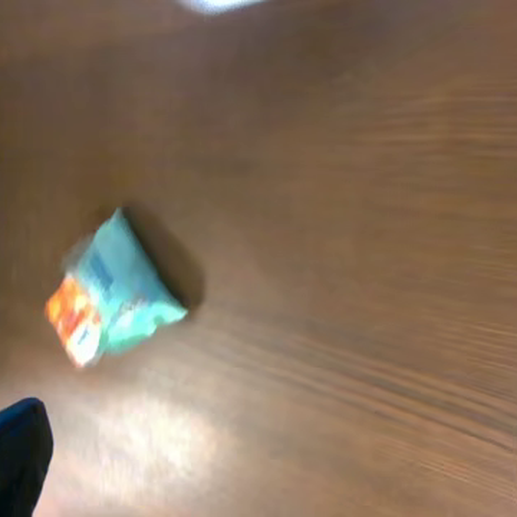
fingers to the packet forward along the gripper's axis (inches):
10
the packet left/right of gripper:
left
